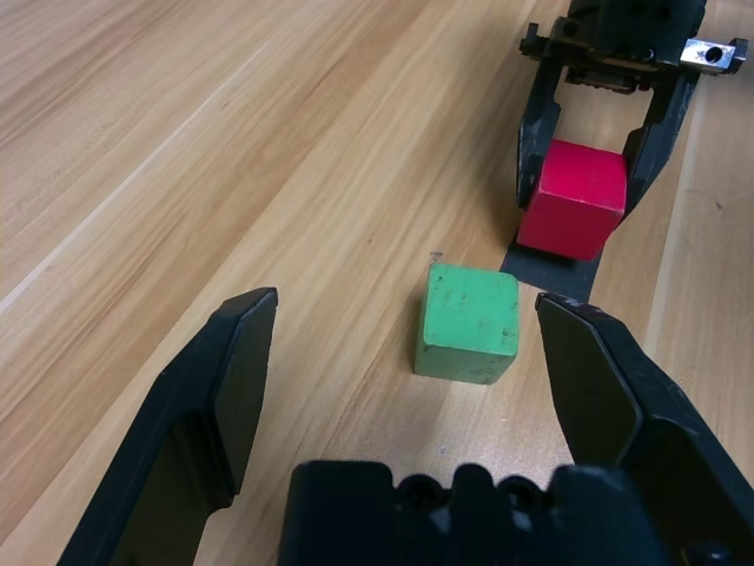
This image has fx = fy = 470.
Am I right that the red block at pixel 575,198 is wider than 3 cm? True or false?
True
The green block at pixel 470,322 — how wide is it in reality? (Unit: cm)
4.1 cm
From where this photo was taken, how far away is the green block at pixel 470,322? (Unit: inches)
7.7 in
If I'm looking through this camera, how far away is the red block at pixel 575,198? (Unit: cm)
21.3 cm
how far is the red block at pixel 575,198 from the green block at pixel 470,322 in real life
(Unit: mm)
78 mm
